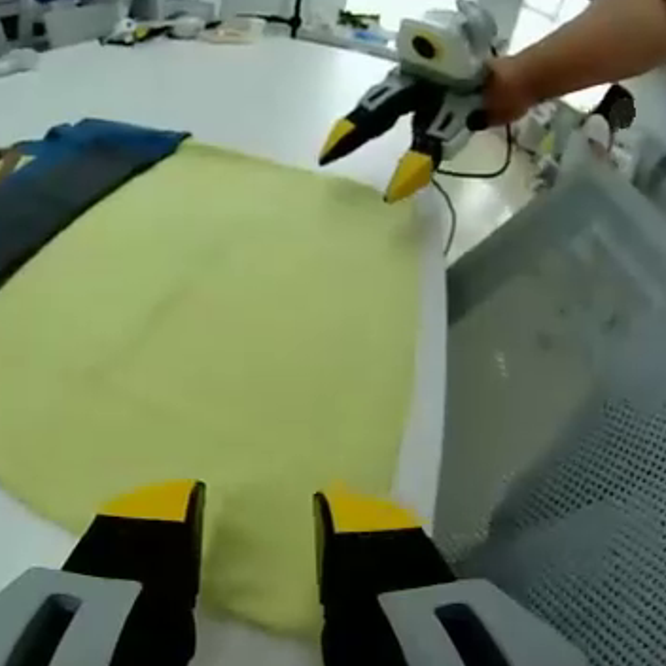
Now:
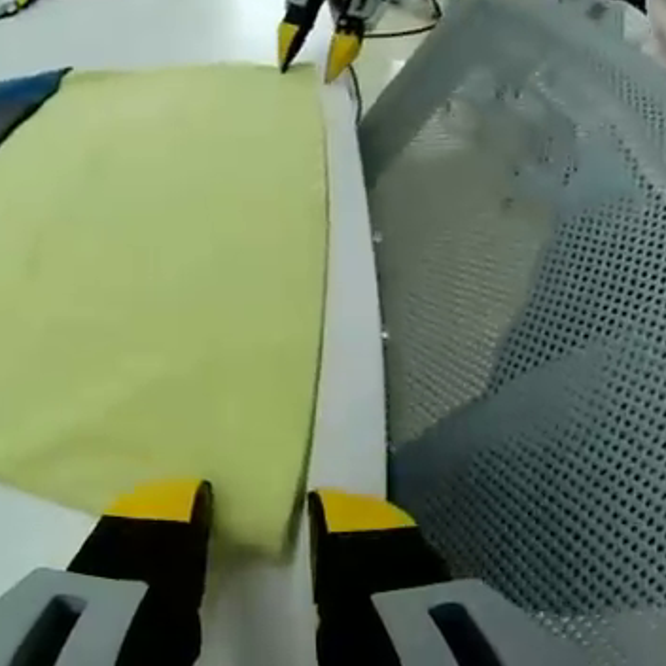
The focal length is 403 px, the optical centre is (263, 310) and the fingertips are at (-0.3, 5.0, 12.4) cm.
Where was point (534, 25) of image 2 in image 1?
[623, 220]
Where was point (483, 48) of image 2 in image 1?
[573, 229]
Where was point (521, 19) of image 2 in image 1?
[613, 210]
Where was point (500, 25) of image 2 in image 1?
[594, 211]
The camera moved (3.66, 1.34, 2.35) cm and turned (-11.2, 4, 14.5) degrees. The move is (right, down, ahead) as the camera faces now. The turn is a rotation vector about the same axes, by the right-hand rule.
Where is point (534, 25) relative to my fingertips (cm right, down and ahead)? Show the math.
In image 1: (623, 220)
Lens distortion: too large to triangulate
Estimated depth ~ 13.5 cm
Right of the camera ~ 14.4 cm
Down from the camera ~ -15.1 cm
From the fingertips = (right, down, depth) - fingertips = (14.4, -15.1, 13.5) - (-0.3, 5.0, 12.4) = (14.7, -20.1, 1.1) cm
Would the fingertips close on that exact spot? no
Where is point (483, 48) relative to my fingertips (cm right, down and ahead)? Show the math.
In image 1: (573, 229)
Lens distortion: too large to triangulate
Estimated depth ~ 17.0 cm
Right of the camera ~ 12.7 cm
Down from the camera ~ -15.2 cm
From the fingertips = (right, down, depth) - fingertips = (12.7, -15.2, 17.0) - (-0.3, 5.0, 12.4) = (13.0, -20.2, 4.6) cm
Would the fingertips close on that exact spot? no
